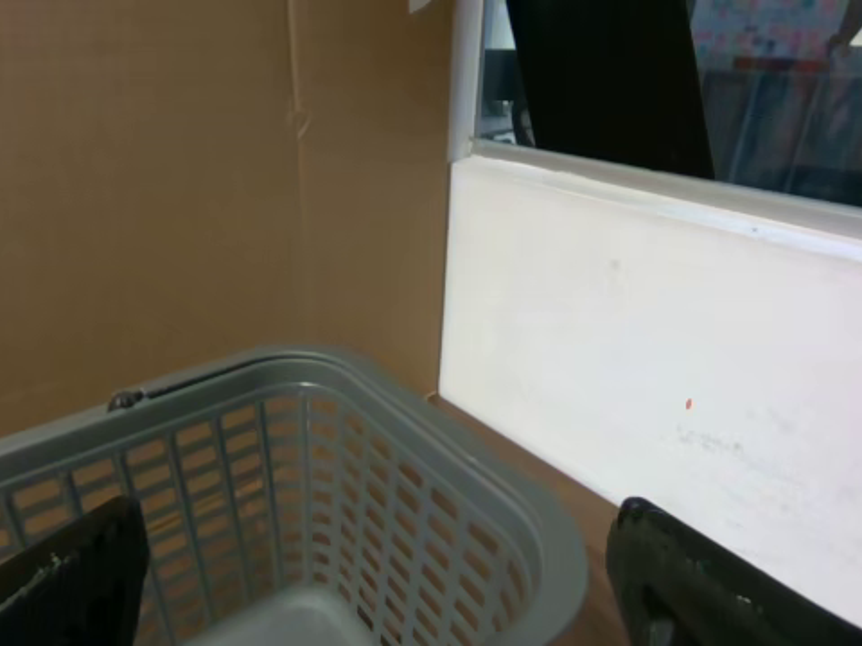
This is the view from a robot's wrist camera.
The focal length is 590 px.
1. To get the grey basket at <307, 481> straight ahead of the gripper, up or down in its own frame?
down
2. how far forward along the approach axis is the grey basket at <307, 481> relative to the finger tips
31.4 centimetres
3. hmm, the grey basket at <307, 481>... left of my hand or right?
left
